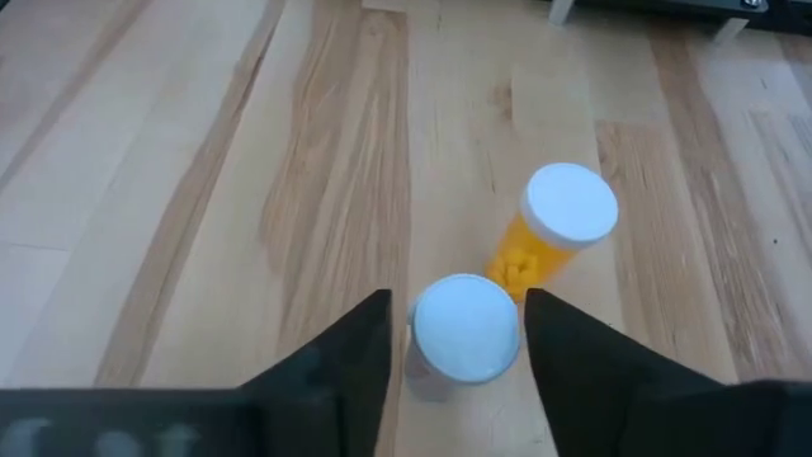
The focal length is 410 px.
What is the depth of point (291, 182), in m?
0.184
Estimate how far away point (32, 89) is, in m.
0.196
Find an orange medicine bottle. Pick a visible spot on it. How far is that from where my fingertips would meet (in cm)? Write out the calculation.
Where the fingertips would meet: pixel (447, 301), depth ≈ 10.9 cm
Orange medicine bottle: pixel (565, 220), depth ≈ 11.4 cm
Ahead = object depth − fingertip depth = 11.4 − 10.9 = 0.5 cm
Right of the fingertips ≈ 3.3 cm
Down from the fingertips ≈ -2.1 cm
Straight-line distance = √(ahead² + right² + down²) = √(0.5² + 3.3² + (-2.1)²) = 3.9 cm
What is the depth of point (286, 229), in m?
0.173
